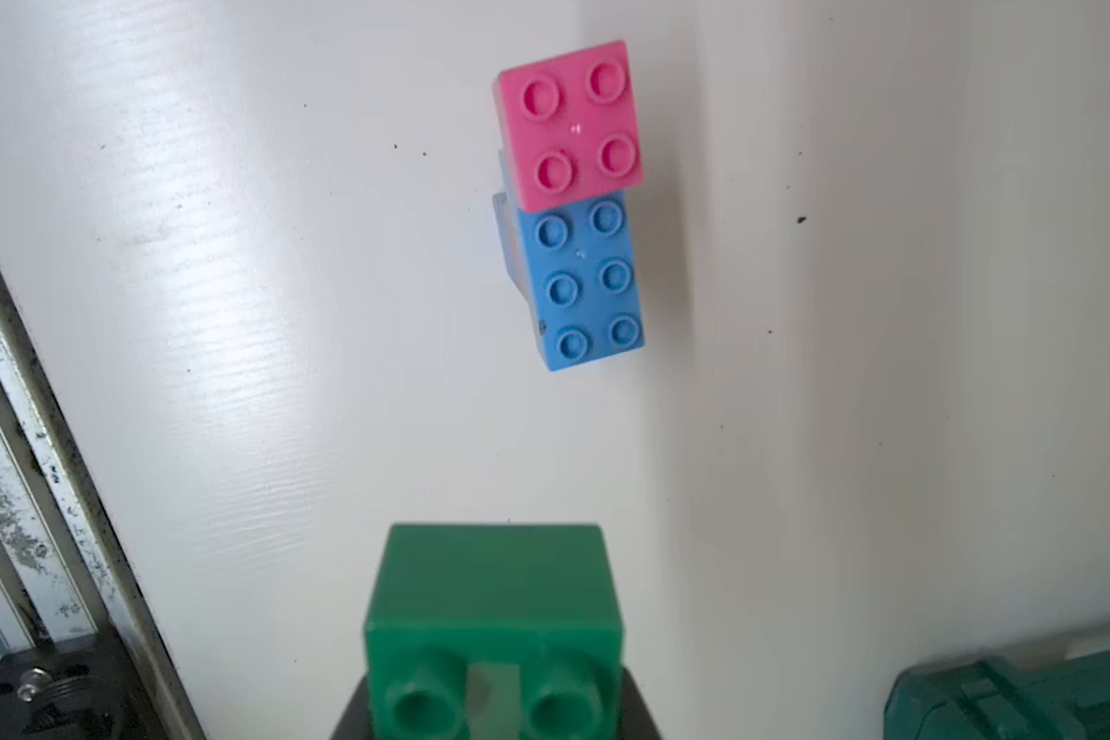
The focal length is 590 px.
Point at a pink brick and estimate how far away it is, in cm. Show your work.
Location: (572, 121)
Opposite edges: (504, 145), (634, 112)
Apparent span = sqrt((634 - 504)^2 + (145 - 112)^2) = 134 px
Actual span ≈ 3.6 cm
Distance from the camera = focal length * actual span / apparent span = 590 * 3.6 / 134 = 15.9 cm
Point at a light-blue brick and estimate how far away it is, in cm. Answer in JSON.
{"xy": [590, 285], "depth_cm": 17.9}
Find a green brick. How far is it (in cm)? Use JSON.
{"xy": [495, 680], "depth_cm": 7.5}
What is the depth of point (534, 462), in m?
0.279
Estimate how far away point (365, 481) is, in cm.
27.3
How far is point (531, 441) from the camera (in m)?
0.276
